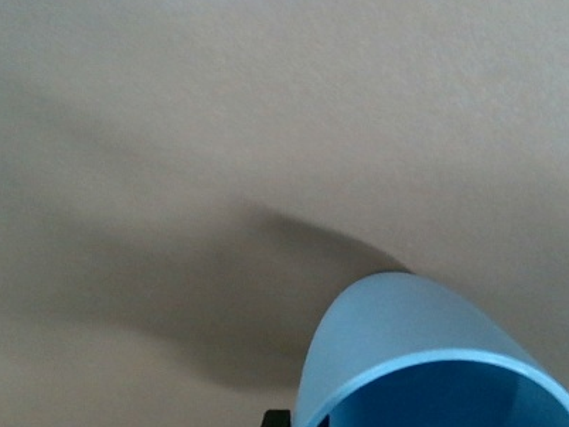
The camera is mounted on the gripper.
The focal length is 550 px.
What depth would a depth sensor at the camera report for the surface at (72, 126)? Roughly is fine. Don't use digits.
eight inches
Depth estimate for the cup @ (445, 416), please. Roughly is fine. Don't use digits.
eight inches
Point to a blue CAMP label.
not in frame
